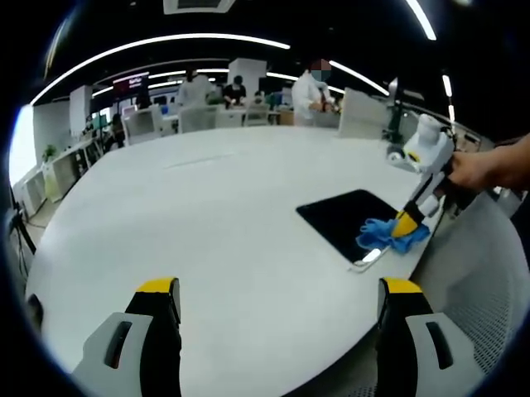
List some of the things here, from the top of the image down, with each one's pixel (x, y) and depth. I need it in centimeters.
- white office chair: [256, 115], 296.6 cm
- white office chair: [364, 117], 112.7 cm
- white office chair: [190, 118], 159.0 cm
- white office chair: [142, 126], 143.1 cm

